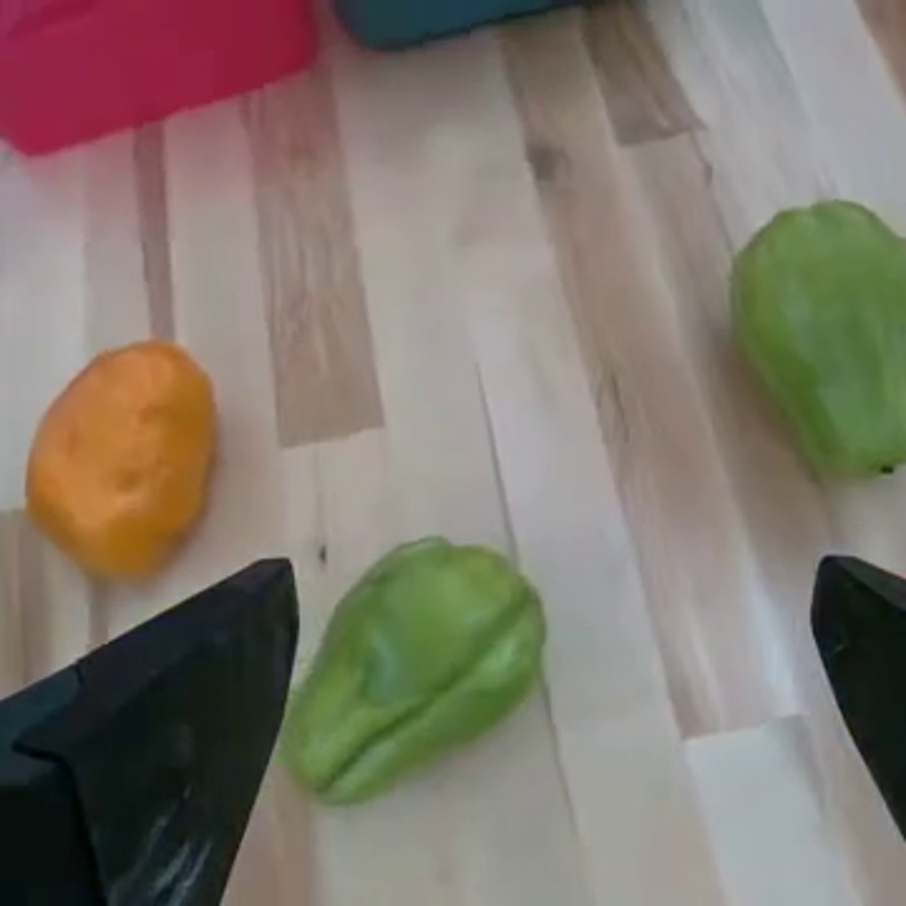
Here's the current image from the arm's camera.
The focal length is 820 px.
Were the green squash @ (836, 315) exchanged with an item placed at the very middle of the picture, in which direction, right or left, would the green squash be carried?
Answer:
Left.
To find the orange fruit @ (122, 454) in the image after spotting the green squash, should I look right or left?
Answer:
Left.
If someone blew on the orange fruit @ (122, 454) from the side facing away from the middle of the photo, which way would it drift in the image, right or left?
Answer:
Right.
